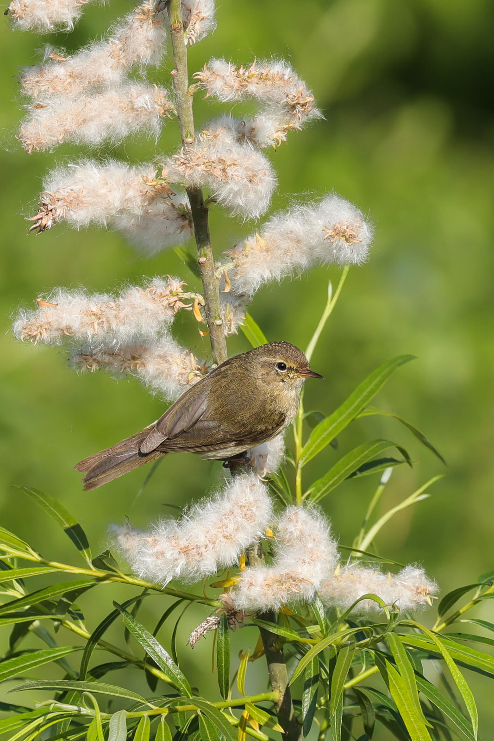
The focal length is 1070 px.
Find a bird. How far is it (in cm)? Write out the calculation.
Location: (215, 415)
Endpoints: (84, 481), (308, 366)
Size in pixels = √((308 - 84)² + (481 - 366)²) = 252 px
True size ≈ 11.4 cm
Depth = focal length · true size / size in pixels = 1070 · 11.4 / 252 = 48.4 cm
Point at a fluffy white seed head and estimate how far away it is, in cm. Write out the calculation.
Location: (103, 316)
Endpoints: (13, 328), (191, 304)
Size in pixels = √((191 - 13)² + (328 - 304)²) = 180 px
True size ≈ 7.2 cm
Depth = focal length · true size / size in pixels = 1070 · 7.2 / 180 = 42.8 cm
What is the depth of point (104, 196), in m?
0.413
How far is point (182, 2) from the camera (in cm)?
40.4
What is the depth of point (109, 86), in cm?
41.0
